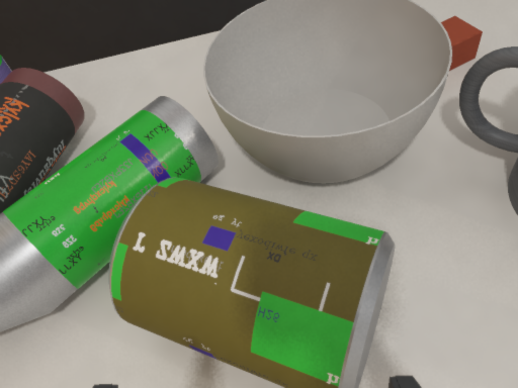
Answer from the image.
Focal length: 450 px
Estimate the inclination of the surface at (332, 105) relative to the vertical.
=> 90 degrees
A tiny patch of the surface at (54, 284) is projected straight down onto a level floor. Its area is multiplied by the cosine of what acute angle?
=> 81 degrees
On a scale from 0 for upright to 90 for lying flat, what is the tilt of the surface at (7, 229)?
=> 86 degrees
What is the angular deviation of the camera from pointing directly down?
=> 38 degrees
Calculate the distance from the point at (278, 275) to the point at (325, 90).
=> 195 mm
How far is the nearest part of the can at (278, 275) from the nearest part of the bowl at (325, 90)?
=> 27 mm
